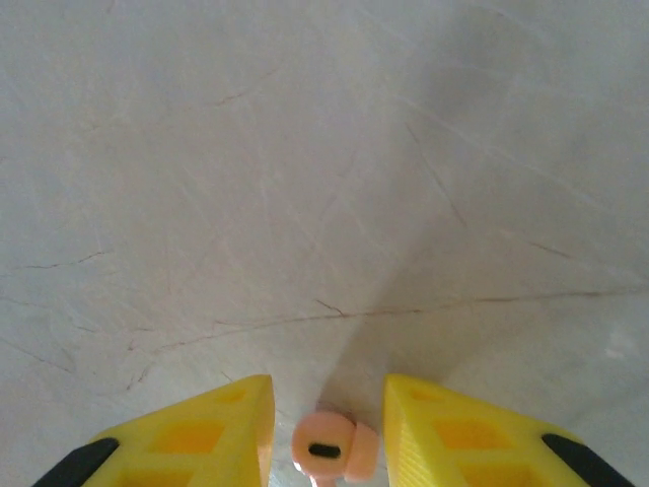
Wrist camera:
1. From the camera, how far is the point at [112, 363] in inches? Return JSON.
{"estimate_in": 5.2}
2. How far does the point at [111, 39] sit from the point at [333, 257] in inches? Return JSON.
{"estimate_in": 2.8}
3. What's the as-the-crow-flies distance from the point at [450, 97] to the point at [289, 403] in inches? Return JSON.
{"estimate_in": 3.4}
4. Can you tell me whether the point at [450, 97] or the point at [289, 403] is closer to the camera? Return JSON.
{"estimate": "point at [450, 97]"}
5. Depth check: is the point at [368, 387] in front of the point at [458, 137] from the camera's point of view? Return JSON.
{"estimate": false}
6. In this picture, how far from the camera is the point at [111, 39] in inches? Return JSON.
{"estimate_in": 3.5}
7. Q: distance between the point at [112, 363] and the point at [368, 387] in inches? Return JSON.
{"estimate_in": 3.5}
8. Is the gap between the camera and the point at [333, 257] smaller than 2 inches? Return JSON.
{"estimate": false}
